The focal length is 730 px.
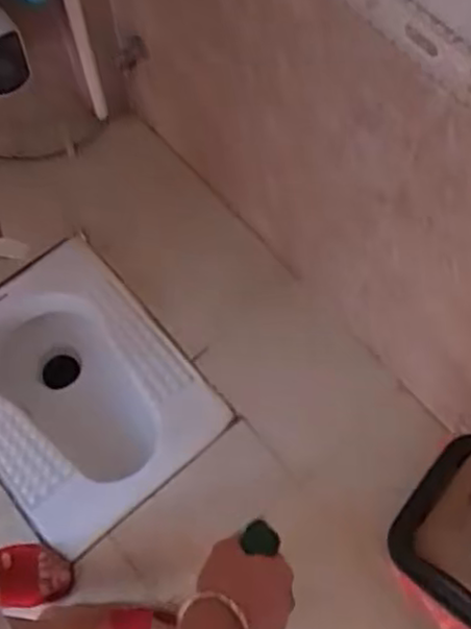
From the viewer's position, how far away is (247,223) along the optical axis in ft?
4.640

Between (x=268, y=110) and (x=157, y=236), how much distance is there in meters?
0.483

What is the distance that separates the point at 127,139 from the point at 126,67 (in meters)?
0.160

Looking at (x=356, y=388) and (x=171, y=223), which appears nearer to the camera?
(x=356, y=388)

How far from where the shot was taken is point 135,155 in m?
1.499

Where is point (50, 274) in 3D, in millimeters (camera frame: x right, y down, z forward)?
(-370, -81, 1480)

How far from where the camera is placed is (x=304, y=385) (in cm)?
138.2

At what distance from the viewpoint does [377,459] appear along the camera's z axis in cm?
127.3

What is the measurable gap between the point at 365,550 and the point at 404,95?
75.2 cm

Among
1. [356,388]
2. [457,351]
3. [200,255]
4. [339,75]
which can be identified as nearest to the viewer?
[339,75]

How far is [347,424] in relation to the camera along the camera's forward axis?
1.328 m

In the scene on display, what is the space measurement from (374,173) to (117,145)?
0.712 m

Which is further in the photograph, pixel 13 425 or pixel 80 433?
pixel 80 433

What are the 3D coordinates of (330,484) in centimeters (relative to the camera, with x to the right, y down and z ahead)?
(16.6, 29.5, 127.1)

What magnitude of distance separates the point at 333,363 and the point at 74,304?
530 mm

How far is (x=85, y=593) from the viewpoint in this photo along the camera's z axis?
1.245 meters

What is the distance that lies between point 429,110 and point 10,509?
100.7 cm

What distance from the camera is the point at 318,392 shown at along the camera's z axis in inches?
53.87

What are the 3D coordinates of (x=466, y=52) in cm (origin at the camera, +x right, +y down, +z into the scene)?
(22.7, -25.7, 69.1)

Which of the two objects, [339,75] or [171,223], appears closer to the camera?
[339,75]

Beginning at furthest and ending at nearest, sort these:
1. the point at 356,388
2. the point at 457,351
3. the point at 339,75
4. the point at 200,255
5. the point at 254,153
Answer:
1. the point at 200,255
2. the point at 356,388
3. the point at 254,153
4. the point at 457,351
5. the point at 339,75

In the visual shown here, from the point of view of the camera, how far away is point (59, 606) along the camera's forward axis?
122.9 cm

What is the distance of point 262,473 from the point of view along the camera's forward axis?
128.2cm
